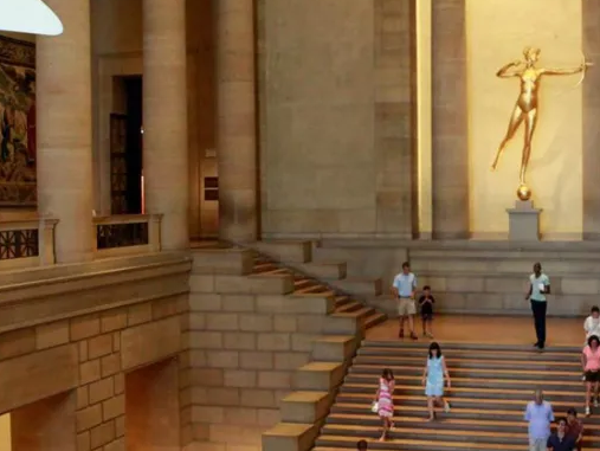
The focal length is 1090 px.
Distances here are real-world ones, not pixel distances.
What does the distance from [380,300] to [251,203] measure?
3784 millimetres

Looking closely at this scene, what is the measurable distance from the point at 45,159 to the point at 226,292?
4584mm

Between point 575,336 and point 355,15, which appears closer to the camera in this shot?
point 575,336

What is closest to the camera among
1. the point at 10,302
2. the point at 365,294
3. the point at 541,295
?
the point at 10,302

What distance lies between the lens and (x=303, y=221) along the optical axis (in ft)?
85.8

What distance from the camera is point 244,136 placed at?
24.8 meters

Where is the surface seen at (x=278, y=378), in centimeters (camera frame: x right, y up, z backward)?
(-39, -284, -2033)

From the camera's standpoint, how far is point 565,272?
22875 millimetres

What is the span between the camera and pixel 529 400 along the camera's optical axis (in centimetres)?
1776

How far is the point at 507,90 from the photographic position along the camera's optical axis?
1035 inches

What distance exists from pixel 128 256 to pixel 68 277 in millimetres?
2570

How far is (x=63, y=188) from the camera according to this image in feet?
57.5

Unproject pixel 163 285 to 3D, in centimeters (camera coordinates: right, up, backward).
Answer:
(-241, -109, -1991)

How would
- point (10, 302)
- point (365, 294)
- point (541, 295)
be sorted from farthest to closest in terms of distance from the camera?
point (365, 294) → point (541, 295) → point (10, 302)

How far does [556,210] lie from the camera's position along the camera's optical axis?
2583cm

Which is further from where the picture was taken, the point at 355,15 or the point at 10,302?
the point at 355,15

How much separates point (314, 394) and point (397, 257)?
6.58m

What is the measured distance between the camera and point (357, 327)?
795 inches

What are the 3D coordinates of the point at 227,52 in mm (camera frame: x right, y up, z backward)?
(-1563, 3807, -24713)

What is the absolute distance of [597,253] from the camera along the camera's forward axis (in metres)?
22.7

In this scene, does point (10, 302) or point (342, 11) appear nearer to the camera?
point (10, 302)

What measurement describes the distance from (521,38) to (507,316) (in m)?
7.28

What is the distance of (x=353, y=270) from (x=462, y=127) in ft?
13.7
